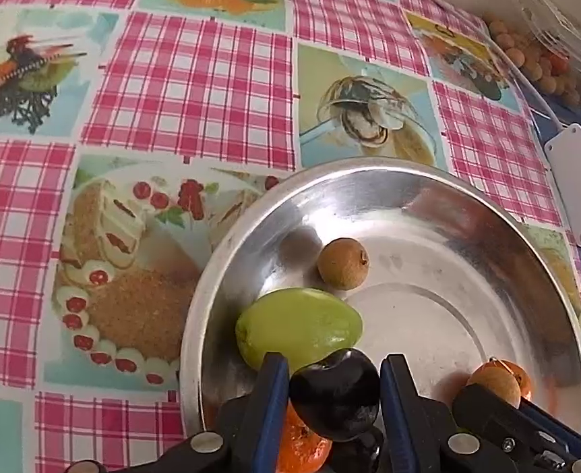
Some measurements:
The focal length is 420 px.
The distance between the lens and the round steel tray seen at (x=557, y=292) is 219 mm.
Seen from the camera, the dark purple plum seen at (x=336, y=400) lies at a depth of 111 mm.
From the viewpoint of this photo, the loose longan seen at (x=342, y=263) is 194 mm away.
